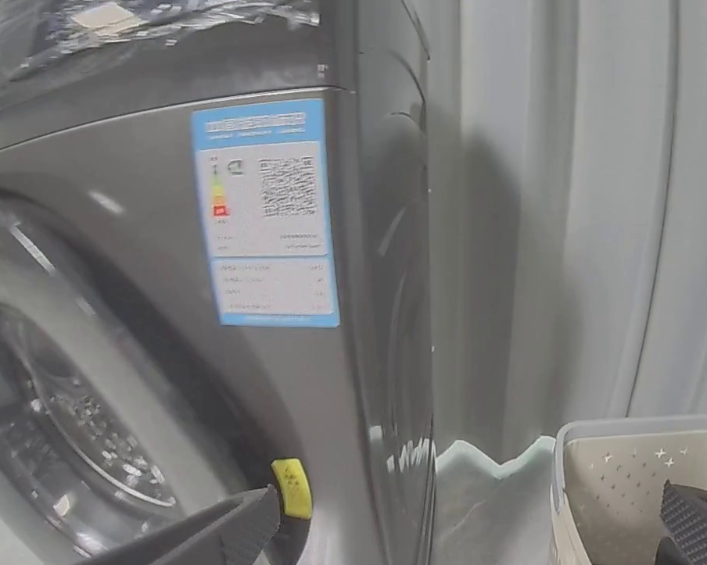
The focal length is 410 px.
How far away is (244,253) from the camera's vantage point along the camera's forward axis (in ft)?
0.682

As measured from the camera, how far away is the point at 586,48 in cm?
59.5

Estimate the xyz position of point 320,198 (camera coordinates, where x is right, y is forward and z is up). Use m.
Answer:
(-0.016, 0.189, 0.038)

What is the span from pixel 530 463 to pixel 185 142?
3.050 feet

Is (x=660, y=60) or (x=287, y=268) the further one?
(x=660, y=60)

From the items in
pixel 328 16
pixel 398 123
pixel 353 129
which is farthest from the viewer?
pixel 398 123

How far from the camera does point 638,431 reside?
0.431 meters

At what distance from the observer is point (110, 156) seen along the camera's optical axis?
0.210 meters

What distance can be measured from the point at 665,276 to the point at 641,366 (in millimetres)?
225

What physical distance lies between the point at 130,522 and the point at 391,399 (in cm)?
36.9

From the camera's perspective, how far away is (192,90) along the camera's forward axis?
0.186 metres

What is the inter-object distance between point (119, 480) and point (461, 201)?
69.1 centimetres

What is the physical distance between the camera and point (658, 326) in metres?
0.704

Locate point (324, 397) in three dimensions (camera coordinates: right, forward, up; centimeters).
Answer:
(-1.8, 22.6, -6.4)

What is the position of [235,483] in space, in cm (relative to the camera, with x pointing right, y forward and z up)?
(-7.1, 22.2, -11.3)

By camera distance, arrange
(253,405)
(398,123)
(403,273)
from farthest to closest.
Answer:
(403,273) > (398,123) > (253,405)

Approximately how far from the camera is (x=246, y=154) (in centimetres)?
19.0

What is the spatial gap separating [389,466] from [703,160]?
773mm

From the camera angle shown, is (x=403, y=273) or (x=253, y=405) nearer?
(x=253, y=405)

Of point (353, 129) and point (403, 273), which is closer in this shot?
point (353, 129)

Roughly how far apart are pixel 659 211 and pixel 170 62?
0.743 metres

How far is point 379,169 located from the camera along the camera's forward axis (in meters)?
0.249

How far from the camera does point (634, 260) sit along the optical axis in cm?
62.5
